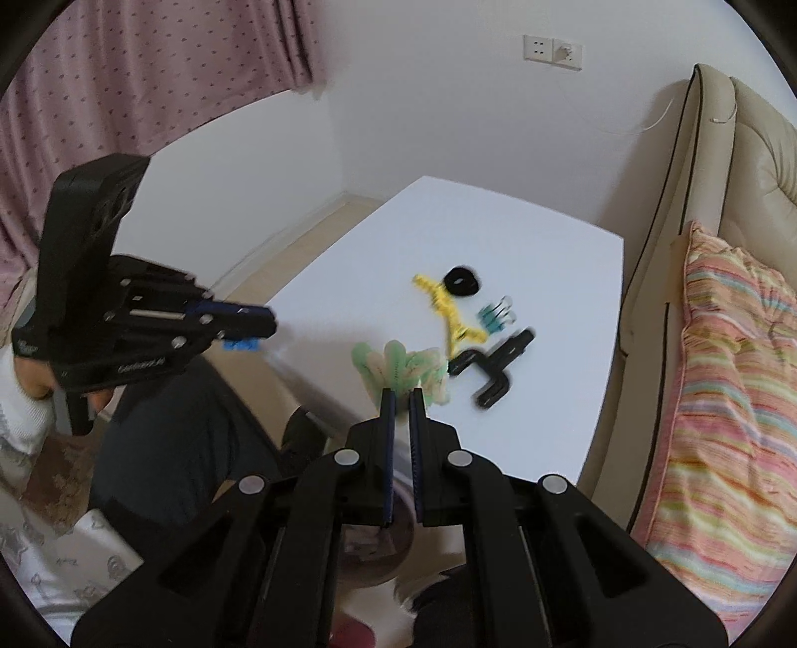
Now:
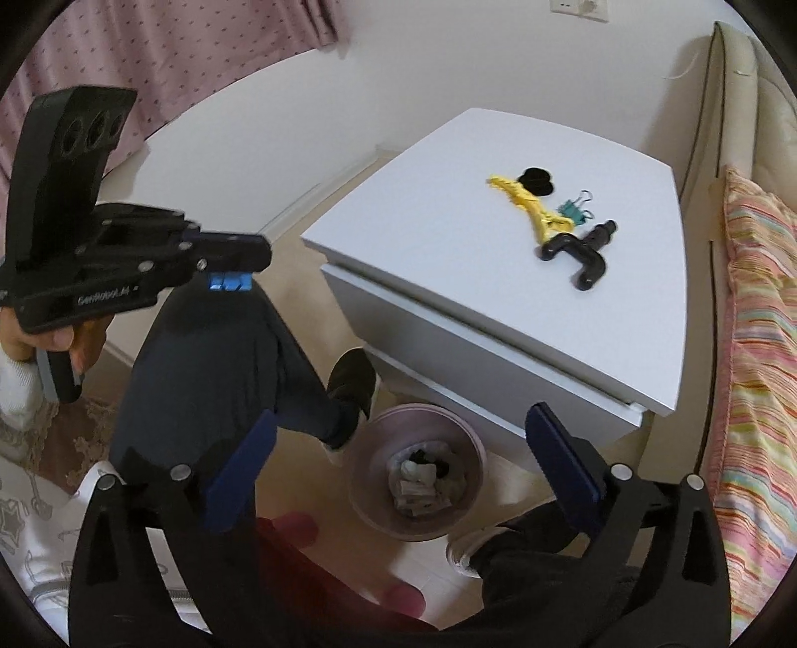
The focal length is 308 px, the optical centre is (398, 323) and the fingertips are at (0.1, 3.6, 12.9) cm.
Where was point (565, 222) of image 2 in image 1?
[479, 333]
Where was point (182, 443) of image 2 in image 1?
[153, 494]
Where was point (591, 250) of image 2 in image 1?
[497, 368]
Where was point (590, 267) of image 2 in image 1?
[494, 385]
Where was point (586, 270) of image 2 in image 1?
[490, 388]
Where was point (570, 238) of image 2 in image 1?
[475, 355]
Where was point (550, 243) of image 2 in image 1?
[455, 361]
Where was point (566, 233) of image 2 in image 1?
[475, 347]
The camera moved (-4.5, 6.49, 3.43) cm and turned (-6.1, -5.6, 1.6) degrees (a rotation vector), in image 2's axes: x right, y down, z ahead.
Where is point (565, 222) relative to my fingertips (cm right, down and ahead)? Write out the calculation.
Match in image 1: (479, 333)
Lens distortion: too large to triangulate
Depth ≈ 22.1 cm
Right of the camera ≈ 14.1 cm
Down from the camera ≈ -8.5 cm
From the fingertips = (right, down, depth) - fingertips = (14.1, -8.5, 22.1) - (0.1, 3.6, 12.9) = (14.0, -12.1, 9.2) cm
If I closed now, would that point be between the fingertips? no
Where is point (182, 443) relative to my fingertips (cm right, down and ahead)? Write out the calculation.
Match in image 1: (153, 494)
Lens distortion: too large to triangulate
Depth ≈ 20.1 cm
Right of the camera ≈ -18.7 cm
Down from the camera ≈ 10.3 cm
From the fingertips = (right, down, depth) - fingertips = (-18.7, 10.3, 20.1) - (0.1, 3.6, 12.9) = (-18.8, 6.7, 7.2) cm
If I closed now, would that point be between the fingertips? no
